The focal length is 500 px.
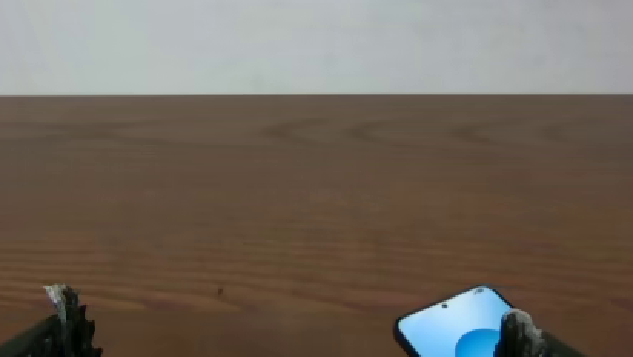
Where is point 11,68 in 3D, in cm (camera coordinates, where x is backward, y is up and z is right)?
(-60.0, 13.7, -38.0)

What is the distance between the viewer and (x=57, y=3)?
0.560 meters

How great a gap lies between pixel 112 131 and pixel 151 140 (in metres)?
0.053

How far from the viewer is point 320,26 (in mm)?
578

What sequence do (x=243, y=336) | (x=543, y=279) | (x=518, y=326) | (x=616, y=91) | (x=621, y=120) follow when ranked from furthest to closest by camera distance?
(x=616, y=91) → (x=621, y=120) → (x=543, y=279) → (x=243, y=336) → (x=518, y=326)

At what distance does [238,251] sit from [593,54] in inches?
19.34

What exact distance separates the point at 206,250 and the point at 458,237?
19.1 centimetres

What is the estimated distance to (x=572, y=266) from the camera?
35.9 centimetres

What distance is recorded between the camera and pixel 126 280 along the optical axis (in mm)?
346

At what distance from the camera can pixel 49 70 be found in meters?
0.602

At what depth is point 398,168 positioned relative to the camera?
47.1 centimetres

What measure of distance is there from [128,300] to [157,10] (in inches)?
14.48

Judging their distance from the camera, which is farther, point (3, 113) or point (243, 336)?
point (3, 113)

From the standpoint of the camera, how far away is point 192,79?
23.95 inches

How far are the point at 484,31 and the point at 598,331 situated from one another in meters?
0.379

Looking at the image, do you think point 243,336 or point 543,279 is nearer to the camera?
point 243,336

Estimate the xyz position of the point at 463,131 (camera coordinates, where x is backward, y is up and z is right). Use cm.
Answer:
(-53.3, 4.9, 15.4)

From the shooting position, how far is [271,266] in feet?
1.177

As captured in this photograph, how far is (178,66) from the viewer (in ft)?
1.969

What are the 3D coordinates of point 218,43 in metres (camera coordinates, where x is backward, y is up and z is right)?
(-0.587, 0.160, -0.117)

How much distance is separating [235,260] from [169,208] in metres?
0.091

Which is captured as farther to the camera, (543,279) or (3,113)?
(3,113)

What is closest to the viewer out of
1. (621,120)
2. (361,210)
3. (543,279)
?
(543,279)
